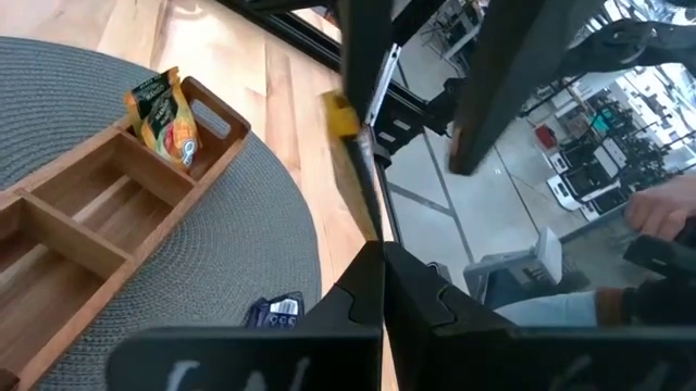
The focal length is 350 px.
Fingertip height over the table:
21.7 cm
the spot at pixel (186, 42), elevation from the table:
0.0 cm
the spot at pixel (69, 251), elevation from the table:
2.4 cm
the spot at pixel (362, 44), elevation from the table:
25.6 cm
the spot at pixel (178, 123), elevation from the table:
4.8 cm
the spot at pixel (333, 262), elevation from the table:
0.0 cm
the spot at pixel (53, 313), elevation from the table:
1.6 cm
